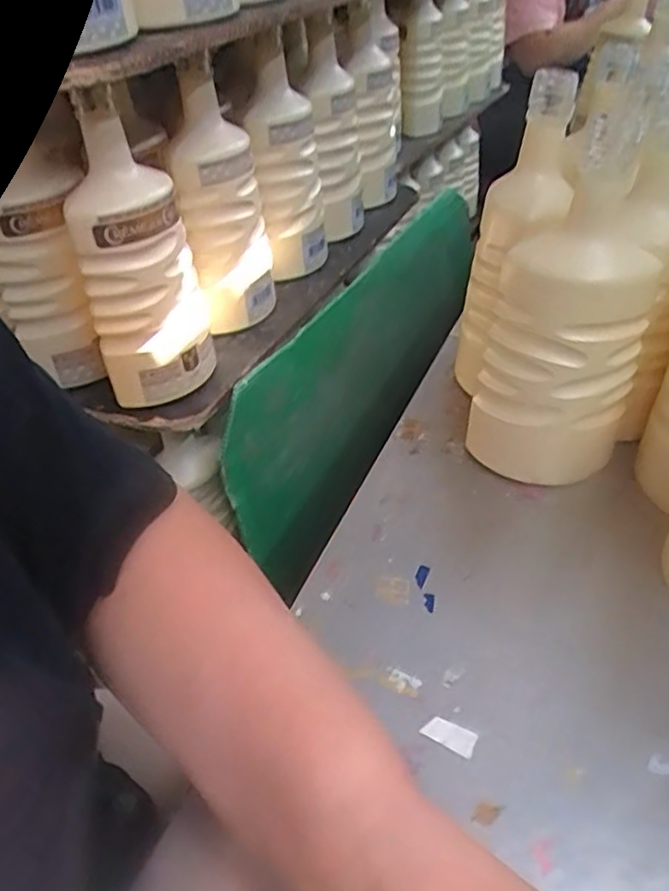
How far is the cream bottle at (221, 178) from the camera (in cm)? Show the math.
Edges: (190, 58), (244, 330)
Actual size: about 24.7 cm
Apparent size = sqrt((244 - 190)^2 + (330 - 58)^2) = 277 px
Focal length: about 680 px
Depth = focal length * actual size / apparent size = 680 * 24.7 / 277 = 60.6 cm
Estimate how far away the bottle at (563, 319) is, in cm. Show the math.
Edges: (622, 108), (523, 483)
Actual size: about 26.5 cm
Apparent size = sqrt((622 - 523)^2 + (483 - 108)^2) = 388 px
Depth = focal length * actual size / apparent size = 680 * 26.5 / 388 = 46.4 cm
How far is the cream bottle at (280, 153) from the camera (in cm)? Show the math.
Edges: (262, 35), (308, 275)
Actual size: about 24.7 cm
Apparent size = sqrt((308 - 262)^2 + (275 - 35)^2) = 244 px
Depth = focal length * actual size / apparent size = 680 * 24.7 / 244 = 68.8 cm
